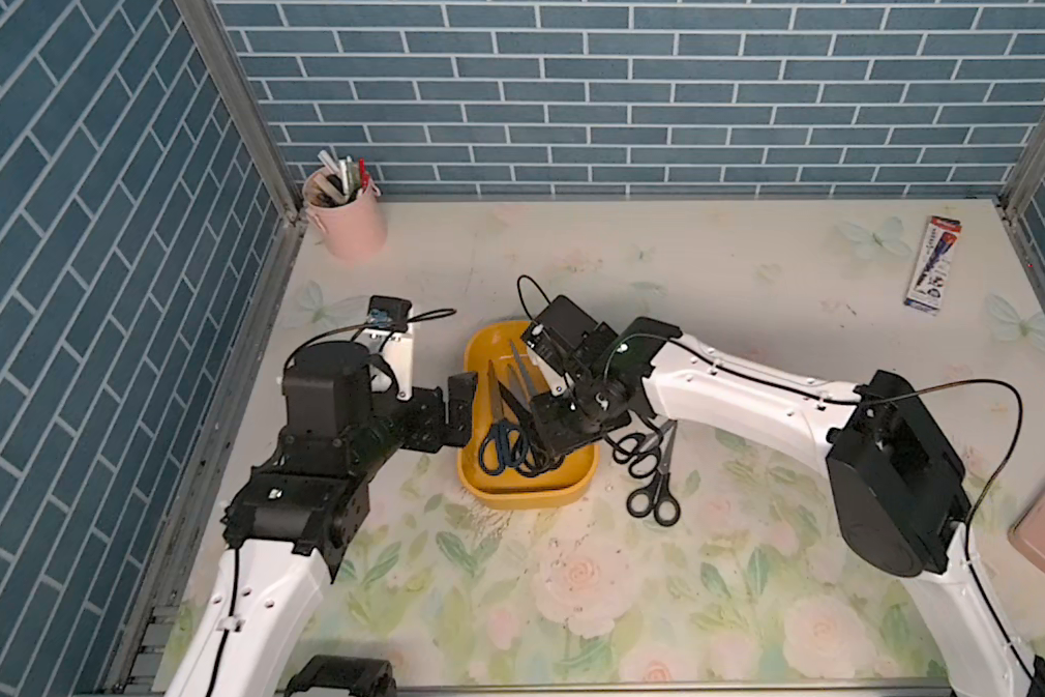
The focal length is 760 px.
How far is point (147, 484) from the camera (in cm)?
90.0
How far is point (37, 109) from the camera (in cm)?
73.2
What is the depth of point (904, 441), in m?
0.586
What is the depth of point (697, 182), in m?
1.258
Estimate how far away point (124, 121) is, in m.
0.856
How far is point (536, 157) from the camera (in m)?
1.209
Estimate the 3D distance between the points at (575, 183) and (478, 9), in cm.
33.7
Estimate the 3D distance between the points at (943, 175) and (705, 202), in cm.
39.0
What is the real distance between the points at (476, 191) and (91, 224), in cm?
56.8
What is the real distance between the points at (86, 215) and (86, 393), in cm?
18.6
